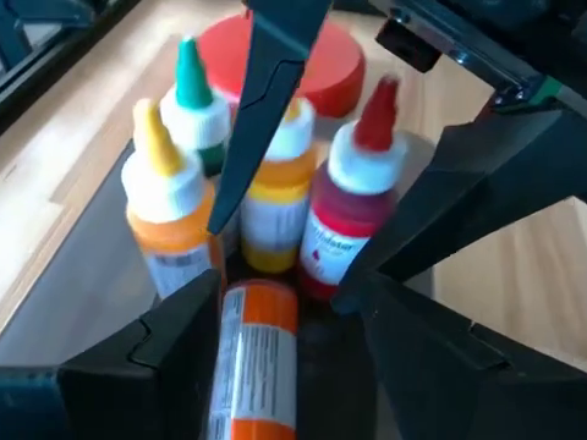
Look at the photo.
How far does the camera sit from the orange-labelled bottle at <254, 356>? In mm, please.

156

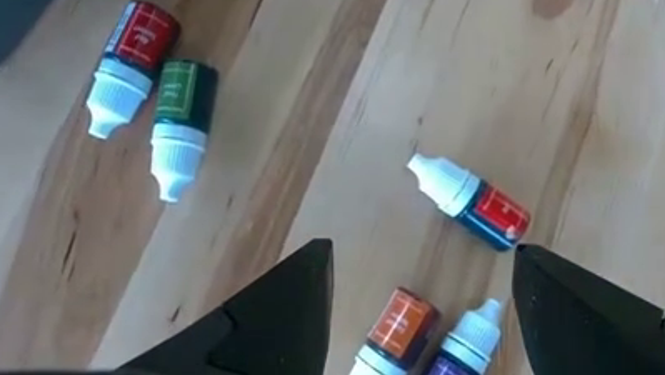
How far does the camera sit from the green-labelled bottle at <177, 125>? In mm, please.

186

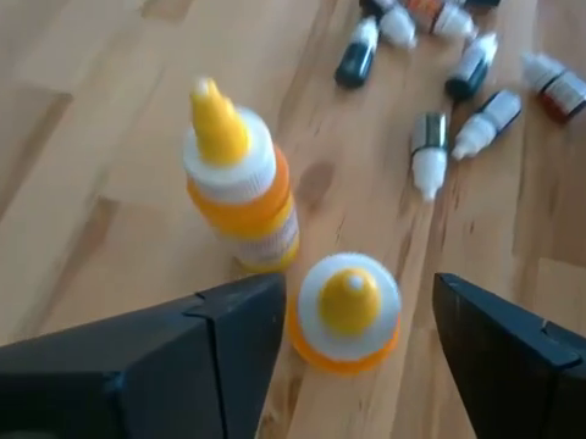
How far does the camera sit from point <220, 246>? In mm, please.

208

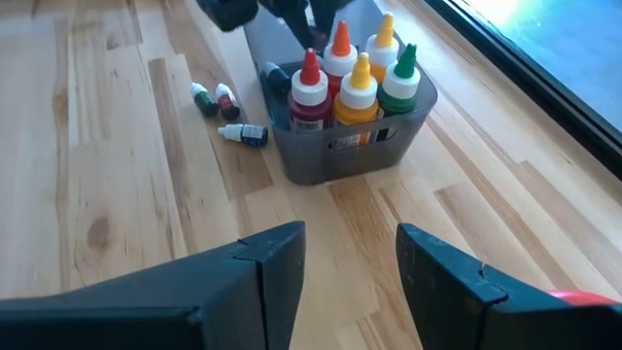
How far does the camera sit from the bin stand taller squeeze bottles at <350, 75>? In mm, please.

232

